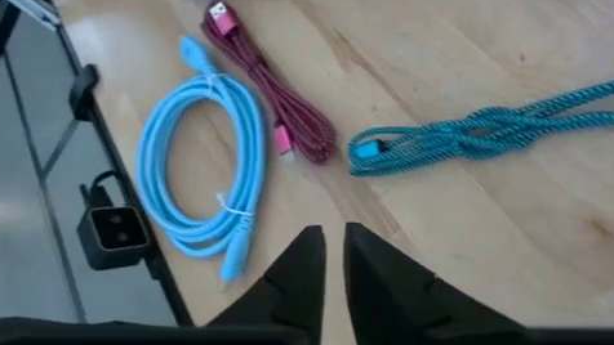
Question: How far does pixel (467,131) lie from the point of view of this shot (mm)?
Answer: 210 mm

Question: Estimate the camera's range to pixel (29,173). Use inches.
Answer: 90.9 in

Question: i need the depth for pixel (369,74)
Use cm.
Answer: 25.2 cm

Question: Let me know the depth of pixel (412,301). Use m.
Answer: 0.066 m

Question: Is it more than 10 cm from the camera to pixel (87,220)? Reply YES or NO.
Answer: YES

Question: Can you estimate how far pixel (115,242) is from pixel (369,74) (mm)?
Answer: 238 mm

